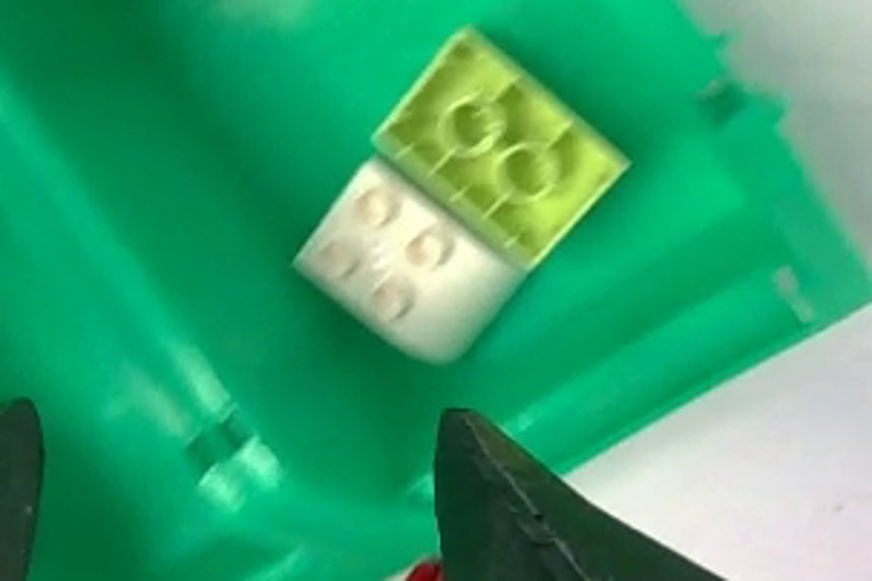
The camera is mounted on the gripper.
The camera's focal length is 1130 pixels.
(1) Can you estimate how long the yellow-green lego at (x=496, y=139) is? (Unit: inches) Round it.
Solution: 2 inches
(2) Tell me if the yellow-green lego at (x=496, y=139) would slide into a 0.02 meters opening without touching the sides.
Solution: no
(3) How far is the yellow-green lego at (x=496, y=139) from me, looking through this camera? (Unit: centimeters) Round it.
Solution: 25 centimeters
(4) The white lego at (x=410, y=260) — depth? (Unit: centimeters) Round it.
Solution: 27 centimeters
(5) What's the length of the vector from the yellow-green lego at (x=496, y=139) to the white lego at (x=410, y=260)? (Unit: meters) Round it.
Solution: 0.04 meters
